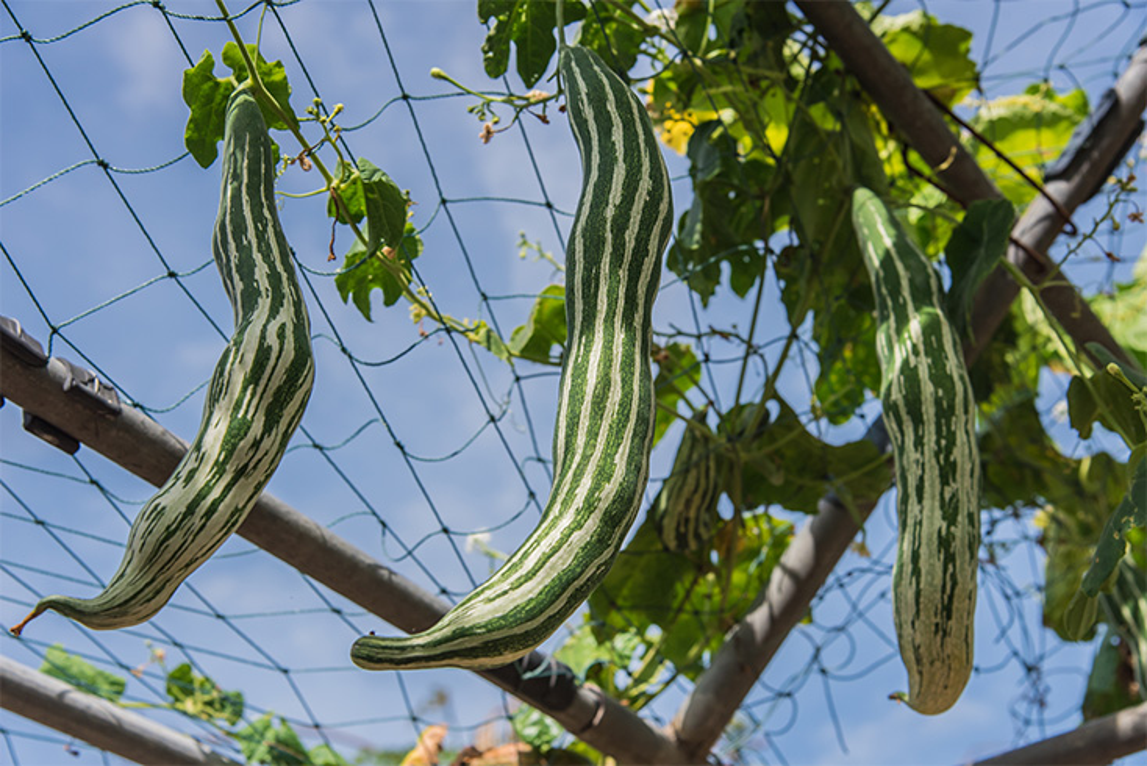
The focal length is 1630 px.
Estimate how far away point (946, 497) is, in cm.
112.1
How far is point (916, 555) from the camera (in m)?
1.10
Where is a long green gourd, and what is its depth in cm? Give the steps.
Pixel: (585, 393)
Opposite edges: (510, 660), (636, 97)
Span in the image = sqrt((636 - 510)**2 + (660 - 97)**2) = 577 px
Actual span ~ 33.0 cm
Distance from the camera = focal length * actual span / span in the image = 1630 * 33.0 / 577 = 93.2 cm
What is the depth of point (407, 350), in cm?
129.7
